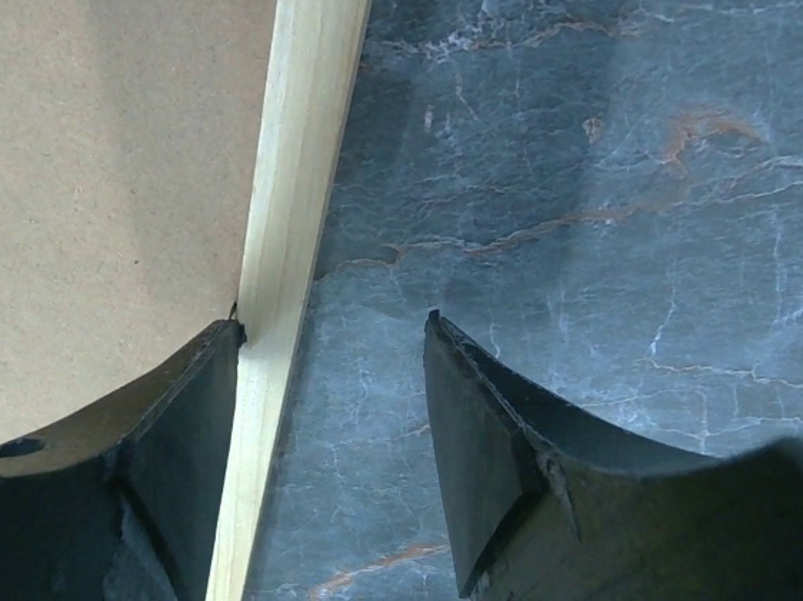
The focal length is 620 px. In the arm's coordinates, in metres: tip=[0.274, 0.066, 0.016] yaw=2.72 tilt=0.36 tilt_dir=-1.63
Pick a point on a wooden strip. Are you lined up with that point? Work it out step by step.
Wooden strip: pixel (270, 307)
Going straight down, the gripper lands at: (336, 301)
Offset right in the image ≈ -0.017 m
Offset up in the image ≈ -0.003 m
Image right, in the arm's axes = (cos(yaw), sin(yaw)) = (cos(2.72), sin(2.72)) = (-0.912, 0.409)
Image up, in the arm's axes = (-sin(yaw), cos(yaw)) = (-0.409, -0.912)
Move = offset right × image right + offset up × image up = -0.017 × (-0.912, 0.409) + (-0.003) × (-0.409, -0.912) = (0.017, -0.004) m
Target = tip + move = (0.274, 0.066) + (0.017, -0.004) = (0.291, 0.062) m
Length of the move = √(0.017² + (-0.004)²) = 0.017 m
Lined up (within 0.02 m)? 0.017 < 0.02, so yes
